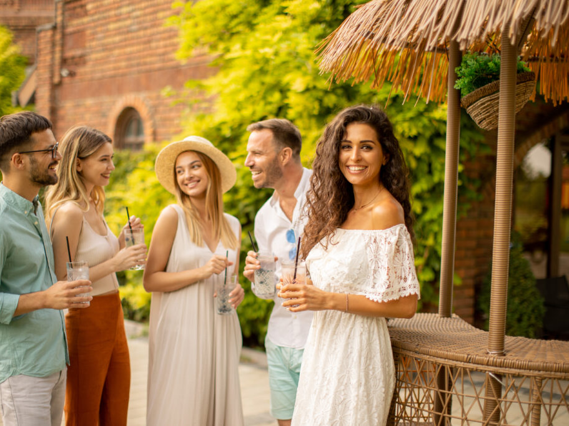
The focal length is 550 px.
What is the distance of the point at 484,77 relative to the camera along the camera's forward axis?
2.61 metres

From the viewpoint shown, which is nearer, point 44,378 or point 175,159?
point 44,378

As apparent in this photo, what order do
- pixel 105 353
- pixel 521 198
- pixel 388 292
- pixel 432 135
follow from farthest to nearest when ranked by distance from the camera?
pixel 521 198
pixel 432 135
pixel 105 353
pixel 388 292

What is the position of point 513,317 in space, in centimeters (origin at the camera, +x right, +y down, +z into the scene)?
(227, 104, 545)

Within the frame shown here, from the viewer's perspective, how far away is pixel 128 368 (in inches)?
121

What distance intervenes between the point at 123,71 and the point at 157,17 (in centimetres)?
126

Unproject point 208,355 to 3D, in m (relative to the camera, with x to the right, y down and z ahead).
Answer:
(-0.42, 0.79, 3.01)

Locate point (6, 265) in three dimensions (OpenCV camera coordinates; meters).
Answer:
(-1.17, 0.22, 2.27)

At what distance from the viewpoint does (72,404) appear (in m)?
2.82

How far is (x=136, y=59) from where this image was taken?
9.33 m

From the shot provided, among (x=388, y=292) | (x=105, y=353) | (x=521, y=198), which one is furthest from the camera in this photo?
(x=521, y=198)

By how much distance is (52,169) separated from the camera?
7.99ft

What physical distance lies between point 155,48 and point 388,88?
558cm

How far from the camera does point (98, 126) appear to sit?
33.8ft

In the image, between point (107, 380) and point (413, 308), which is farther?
point (107, 380)

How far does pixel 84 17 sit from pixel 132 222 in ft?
28.3

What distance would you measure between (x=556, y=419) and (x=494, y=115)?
2.89 meters

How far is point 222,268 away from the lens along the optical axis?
9.59ft

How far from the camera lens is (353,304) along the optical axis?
82.6 inches

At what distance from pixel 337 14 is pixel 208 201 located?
2622mm

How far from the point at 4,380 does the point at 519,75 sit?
2.57 m

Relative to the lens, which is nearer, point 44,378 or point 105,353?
point 44,378

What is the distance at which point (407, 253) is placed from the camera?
6.99 feet
